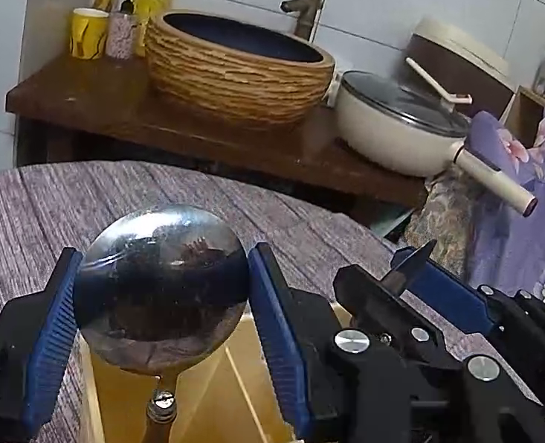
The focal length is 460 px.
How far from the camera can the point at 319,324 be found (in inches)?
3.72

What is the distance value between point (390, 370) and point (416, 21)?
122.6cm

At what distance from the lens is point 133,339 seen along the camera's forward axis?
0.359 ft

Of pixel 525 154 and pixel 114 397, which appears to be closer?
pixel 114 397

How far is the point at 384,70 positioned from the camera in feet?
3.862

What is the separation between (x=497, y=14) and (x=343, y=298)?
128.0 centimetres

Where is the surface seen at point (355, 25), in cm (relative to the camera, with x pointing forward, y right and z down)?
(110.2, 23.3, -49.2)

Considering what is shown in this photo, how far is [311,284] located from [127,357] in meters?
0.404

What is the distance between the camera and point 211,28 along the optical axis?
0.956m

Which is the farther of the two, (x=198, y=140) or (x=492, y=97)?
(x=492, y=97)

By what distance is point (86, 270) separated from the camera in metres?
0.108

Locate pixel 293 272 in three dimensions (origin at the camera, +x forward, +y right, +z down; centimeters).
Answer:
(51.4, 2.4, 5.8)

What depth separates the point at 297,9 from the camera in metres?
0.954

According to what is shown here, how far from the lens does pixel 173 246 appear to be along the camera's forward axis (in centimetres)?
11.0

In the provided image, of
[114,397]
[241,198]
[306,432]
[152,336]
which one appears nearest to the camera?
[306,432]

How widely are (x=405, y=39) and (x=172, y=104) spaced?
0.695 m

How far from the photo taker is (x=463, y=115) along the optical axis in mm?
905

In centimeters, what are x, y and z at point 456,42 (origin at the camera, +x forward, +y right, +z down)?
(94.2, 44.7, -38.2)

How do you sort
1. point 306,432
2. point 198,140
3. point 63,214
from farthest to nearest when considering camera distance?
point 198,140 > point 63,214 > point 306,432

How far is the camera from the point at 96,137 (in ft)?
2.492

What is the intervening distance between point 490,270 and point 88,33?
975 mm

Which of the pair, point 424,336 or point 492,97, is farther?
point 492,97

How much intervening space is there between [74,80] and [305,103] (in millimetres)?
445
